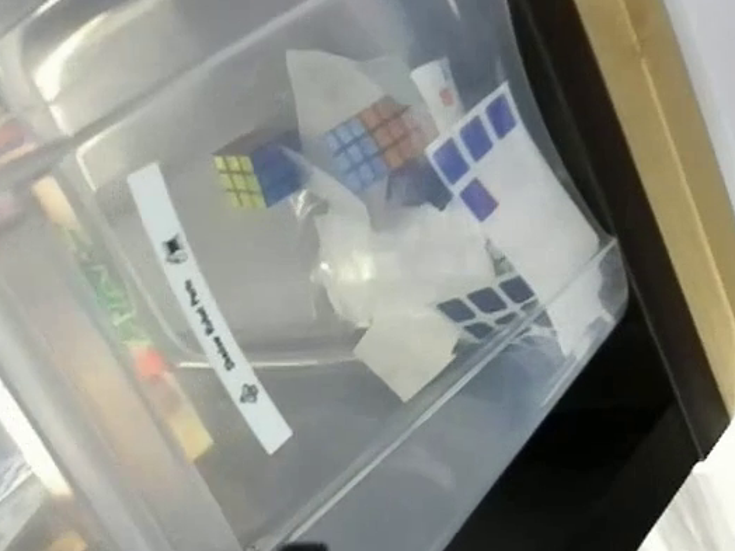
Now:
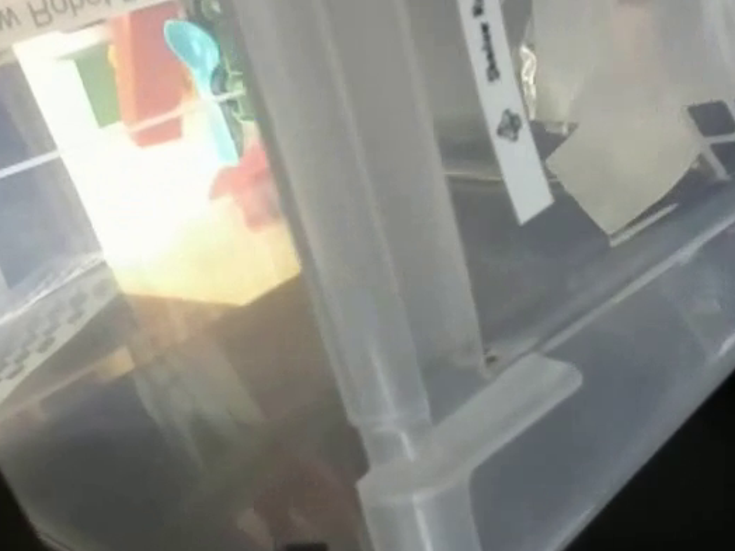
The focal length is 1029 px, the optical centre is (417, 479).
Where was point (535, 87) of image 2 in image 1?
[269, 361]
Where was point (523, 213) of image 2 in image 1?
[270, 447]
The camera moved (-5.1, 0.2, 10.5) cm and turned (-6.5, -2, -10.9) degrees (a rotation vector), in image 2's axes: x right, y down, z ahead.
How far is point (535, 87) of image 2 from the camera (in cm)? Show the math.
Match in image 1: (269, 361)
Lens distortion: small
Without the rotation = (269, 361) rotated by (6.5, 2, 10.9) degrees = (339, 219)
Disparity in x = 339 − 535 = -196 px
Pixels from centre = 339 − 417 = -78 px
Depth = (focal length × move right − pixels from centre × move ahead) / disparity = (1029 × (-5.1) − (-78) × 10.5) / (-196) = (-5247.9 − (-819)) / (-196) = -4428.9 / (-196) = 22.6 cm
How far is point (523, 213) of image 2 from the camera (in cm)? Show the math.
Match in image 1: (270, 447)
Lens distortion: small
Without the rotation = (270, 447) rotated by (6.5, 2, 10.9) degrees = (325, 306)
Disparity in x = 325 − 523 = -198 px
Pixels from centre = 325 − 417 = -92 px
Depth = (focal length × move right − pixels from centre × move ahead) / disparity = (1029 × (-5.1) − (-92) × 10.5) / (-198) = (-5247.9 − (-966)) / (-198) = -4281.9 / (-198) = 21.6 cm
